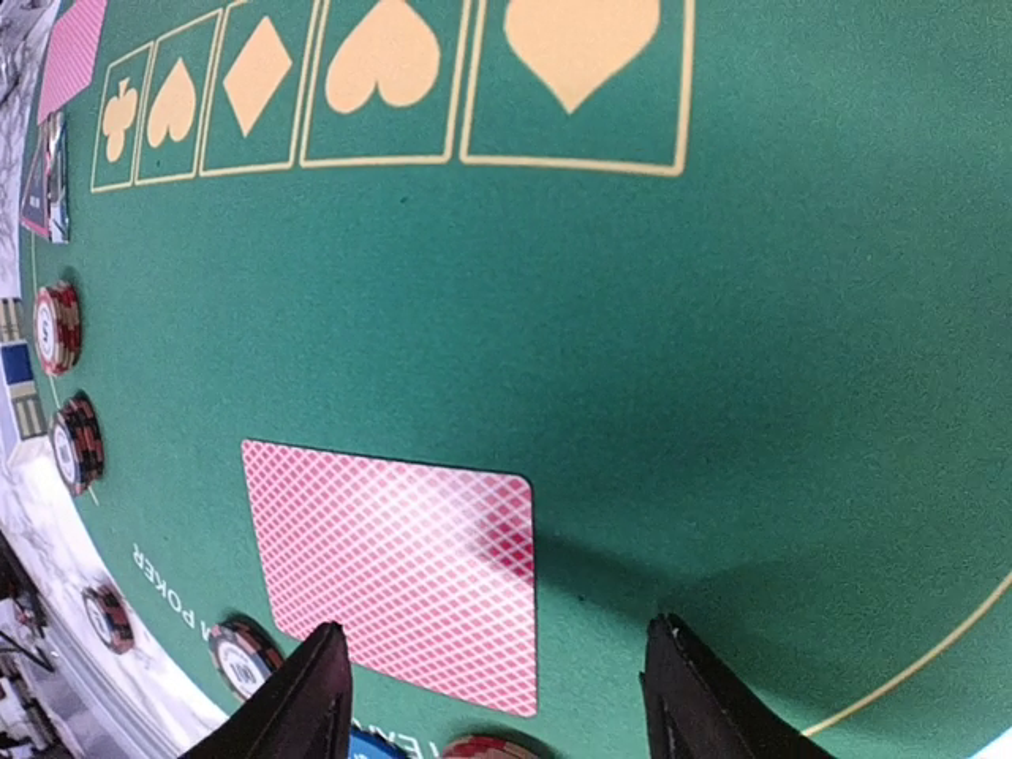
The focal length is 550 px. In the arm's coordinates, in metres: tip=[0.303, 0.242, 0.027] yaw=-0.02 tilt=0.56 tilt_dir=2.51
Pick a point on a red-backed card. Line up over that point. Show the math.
Red-backed card: at (413, 554)
Where the gripper would land: (534, 609)
Gap right in the image ≈ -0.029 m
Gap up in the image ≈ 0.007 m
Image right, in the arm's axes = (cos(yaw), sin(yaw)) = (cos(-0.02), sin(-0.02)) = (1.000, -0.020)
Image up, in the arm's axes = (-sin(yaw), cos(yaw)) = (0.020, 1.000)
Move = gap right × image right + gap up × image up = -0.029 × (1.000, -0.020) + 0.007 × (0.020, 1.000) = (-0.029, 0.008) m
New position = tip + move = (0.303, 0.242) + (-0.029, 0.008) = (0.274, 0.250) m
Distance to move = √((-0.029)² + 0.008²) = 0.030 m
Lined up to begin with (within 0.02 m)? 0.030 ≥ 0.02, so no
